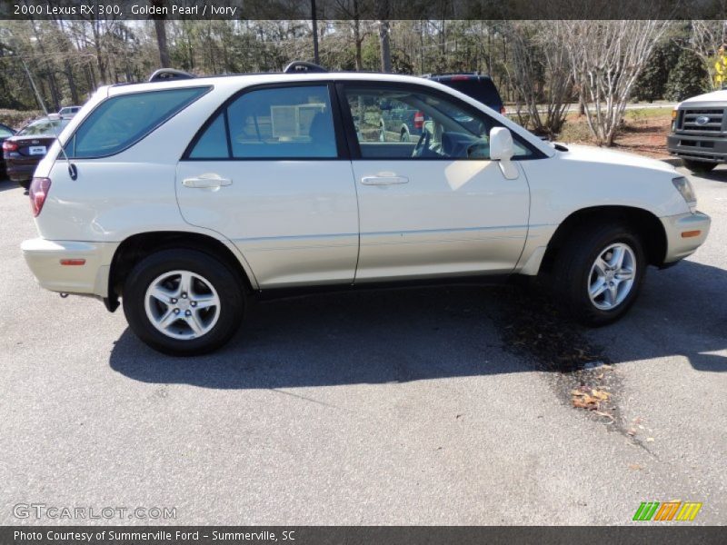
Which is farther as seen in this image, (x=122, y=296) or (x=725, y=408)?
(x=122, y=296)

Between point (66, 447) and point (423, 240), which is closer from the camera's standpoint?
point (66, 447)

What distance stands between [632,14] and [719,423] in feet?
37.1

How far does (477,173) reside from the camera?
3867 mm

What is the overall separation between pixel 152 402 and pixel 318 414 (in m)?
1.02

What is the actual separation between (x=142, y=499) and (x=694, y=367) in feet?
10.8

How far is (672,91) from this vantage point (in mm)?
26422

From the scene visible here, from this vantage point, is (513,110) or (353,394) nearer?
(353,394)

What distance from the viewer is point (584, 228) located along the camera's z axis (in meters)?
4.17

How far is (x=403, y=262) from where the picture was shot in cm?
400

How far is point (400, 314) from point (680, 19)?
16874 mm

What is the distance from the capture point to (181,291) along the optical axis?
382 centimetres

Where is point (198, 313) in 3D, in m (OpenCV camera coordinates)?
(-1.12, 0.28, 3.90)

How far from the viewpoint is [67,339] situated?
14.3ft

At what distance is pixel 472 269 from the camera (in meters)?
4.14

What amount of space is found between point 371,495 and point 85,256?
7.69 ft

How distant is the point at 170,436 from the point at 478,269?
7.65 ft

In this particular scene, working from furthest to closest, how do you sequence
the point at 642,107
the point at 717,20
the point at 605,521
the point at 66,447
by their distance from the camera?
the point at 642,107 > the point at 717,20 > the point at 66,447 > the point at 605,521

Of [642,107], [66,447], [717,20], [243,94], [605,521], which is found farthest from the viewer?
[642,107]

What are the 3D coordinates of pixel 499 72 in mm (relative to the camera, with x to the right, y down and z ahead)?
(6765, -9978, 28625)

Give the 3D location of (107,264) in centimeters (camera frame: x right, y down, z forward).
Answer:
(-163, -5, 367)

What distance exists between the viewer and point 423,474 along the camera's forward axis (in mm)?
2746

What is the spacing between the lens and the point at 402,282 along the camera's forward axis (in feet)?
13.4
